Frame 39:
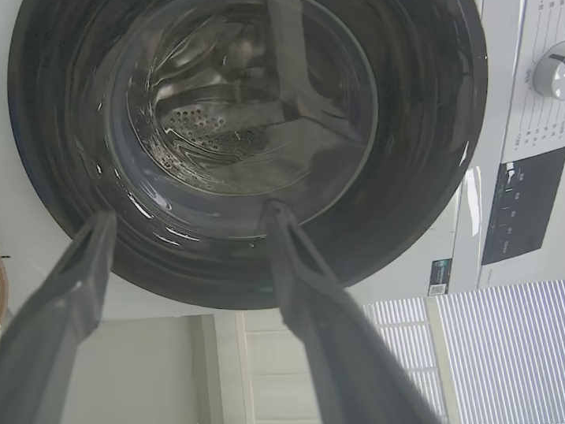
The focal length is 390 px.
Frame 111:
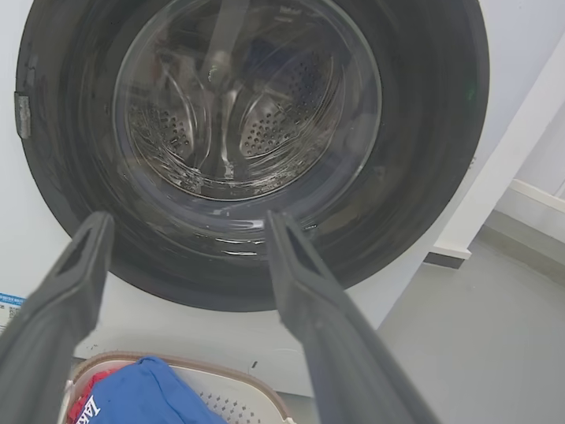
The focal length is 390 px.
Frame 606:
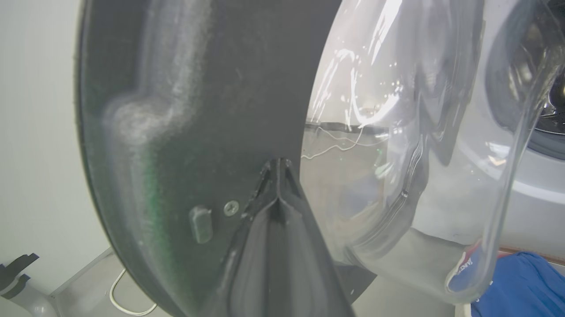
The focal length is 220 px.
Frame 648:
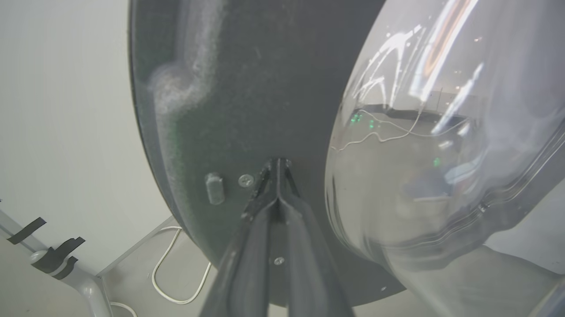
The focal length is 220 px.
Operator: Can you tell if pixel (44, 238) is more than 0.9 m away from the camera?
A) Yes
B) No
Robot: B
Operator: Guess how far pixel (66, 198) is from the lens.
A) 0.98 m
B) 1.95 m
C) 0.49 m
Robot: C
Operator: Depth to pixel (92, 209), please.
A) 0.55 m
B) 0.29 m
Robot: A
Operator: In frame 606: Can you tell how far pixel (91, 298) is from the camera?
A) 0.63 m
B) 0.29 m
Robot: A
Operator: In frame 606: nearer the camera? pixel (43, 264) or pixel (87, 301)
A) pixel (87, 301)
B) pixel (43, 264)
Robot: B
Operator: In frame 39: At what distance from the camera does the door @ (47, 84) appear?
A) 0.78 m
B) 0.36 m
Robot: B
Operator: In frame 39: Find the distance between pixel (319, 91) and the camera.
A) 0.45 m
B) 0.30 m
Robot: A
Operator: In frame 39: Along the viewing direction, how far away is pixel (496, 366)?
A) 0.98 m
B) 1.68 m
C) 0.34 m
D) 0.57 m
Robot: B
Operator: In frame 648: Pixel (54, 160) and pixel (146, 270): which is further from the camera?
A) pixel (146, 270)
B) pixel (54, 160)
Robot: A
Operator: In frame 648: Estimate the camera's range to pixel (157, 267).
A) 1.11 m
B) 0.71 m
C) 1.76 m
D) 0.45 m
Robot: B
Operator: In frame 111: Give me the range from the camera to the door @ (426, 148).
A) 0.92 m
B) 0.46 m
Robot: B
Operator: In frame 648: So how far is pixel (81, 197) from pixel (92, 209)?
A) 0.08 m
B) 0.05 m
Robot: B
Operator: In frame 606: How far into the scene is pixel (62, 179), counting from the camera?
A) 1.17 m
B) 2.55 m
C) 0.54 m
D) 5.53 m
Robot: C
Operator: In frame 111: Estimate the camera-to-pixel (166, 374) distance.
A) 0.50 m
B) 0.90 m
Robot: A
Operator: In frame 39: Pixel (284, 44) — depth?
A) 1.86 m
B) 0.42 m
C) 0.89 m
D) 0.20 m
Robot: B
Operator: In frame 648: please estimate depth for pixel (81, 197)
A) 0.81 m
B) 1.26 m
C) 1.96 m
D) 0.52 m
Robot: D
